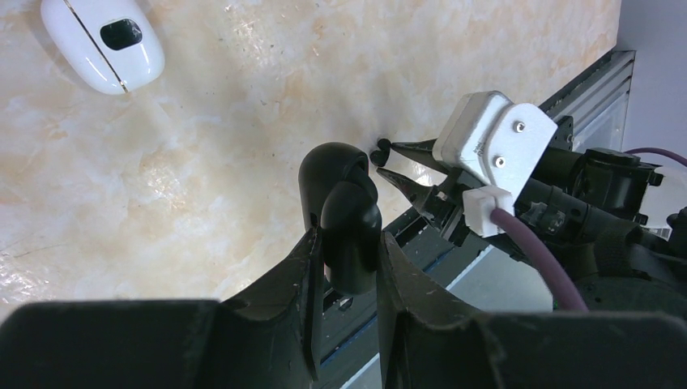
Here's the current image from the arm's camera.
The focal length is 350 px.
The spot at x=432, y=248 sits 17.3 in from the camera.
Comparing the spot at x=447, y=344 with the spot at x=61, y=238, the object at greater depth is the spot at x=61, y=238.
From the viewpoint of this photo, the spot at x=366, y=213 is 4.8 in away.
In the comparison between the spot at x=53, y=268 and the spot at x=483, y=61, the closer to the camera is the spot at x=53, y=268.
Along the camera's viewing axis, the spot at x=325, y=160 is 5.3 in out.
